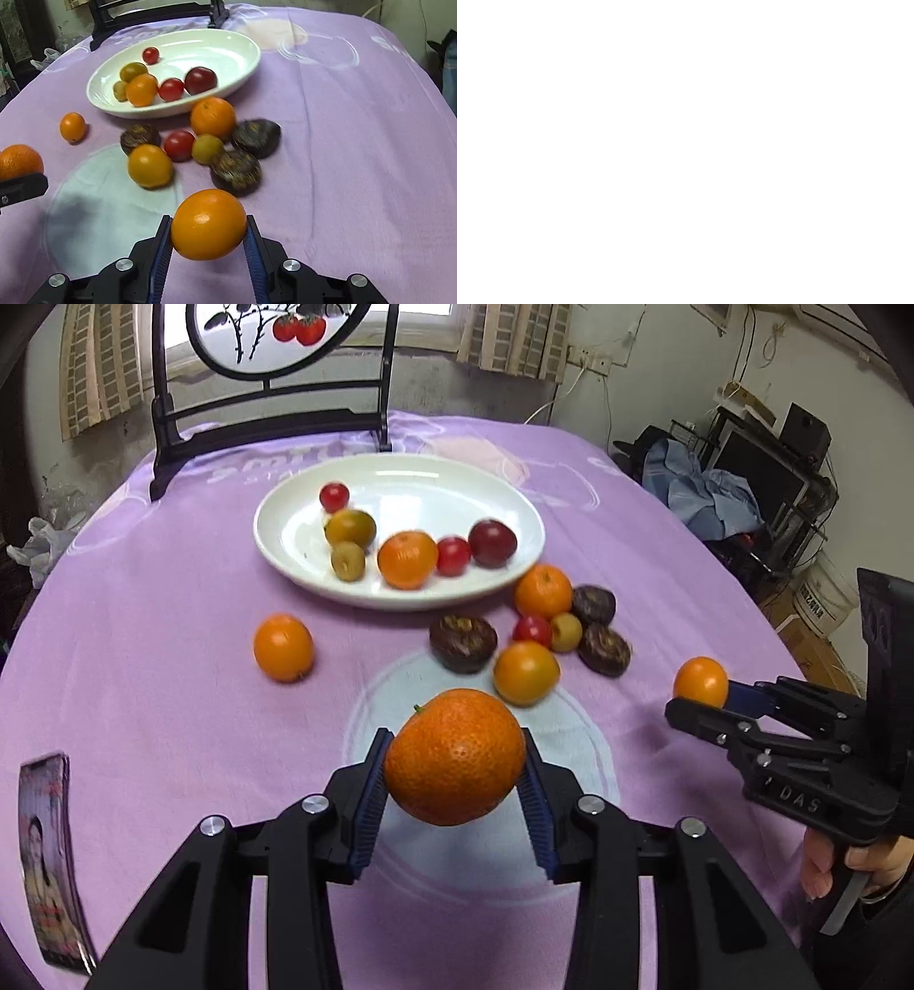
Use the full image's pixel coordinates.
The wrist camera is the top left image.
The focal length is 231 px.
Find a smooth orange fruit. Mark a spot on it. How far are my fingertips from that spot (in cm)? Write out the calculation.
Where the fingertips would meet: at (210, 227), depth ≈ 12.9 cm
Smooth orange fruit: at (208, 225), depth ≈ 9.9 cm
Forward = object depth - fingertip depth = 9.9 - 12.9 = -3.0 cm
Right of the fingertips ≈ -0.1 cm
Down from the fingertips ≈ -0.9 cm
Straight-line distance = sqrt(forward^2 + right^2 + down^2) = sqrt((-3.0)^2 + (-0.1)^2 + (-0.9)^2) = 3.1 cm
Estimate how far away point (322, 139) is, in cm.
21.3
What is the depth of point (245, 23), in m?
0.434
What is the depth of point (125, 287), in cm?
6.8
